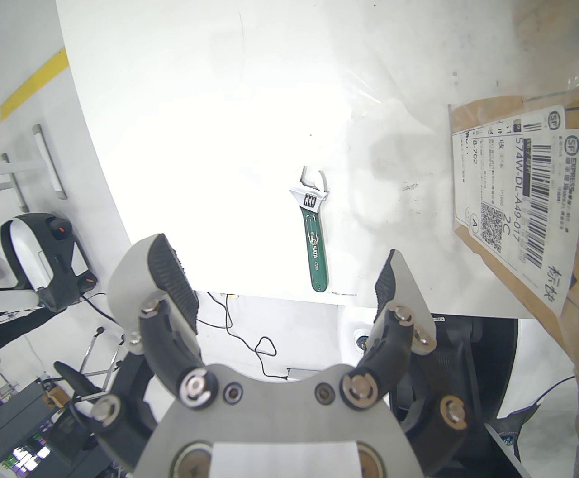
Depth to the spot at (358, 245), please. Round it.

10 inches.

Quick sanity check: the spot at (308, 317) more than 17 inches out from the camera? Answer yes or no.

Yes.

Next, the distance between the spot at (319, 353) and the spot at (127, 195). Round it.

46 inches.

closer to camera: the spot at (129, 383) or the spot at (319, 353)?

The spot at (129, 383).

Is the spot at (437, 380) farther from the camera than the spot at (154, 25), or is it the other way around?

The spot at (154, 25).

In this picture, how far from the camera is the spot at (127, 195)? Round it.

13 inches.

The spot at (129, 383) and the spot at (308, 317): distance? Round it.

43 inches.

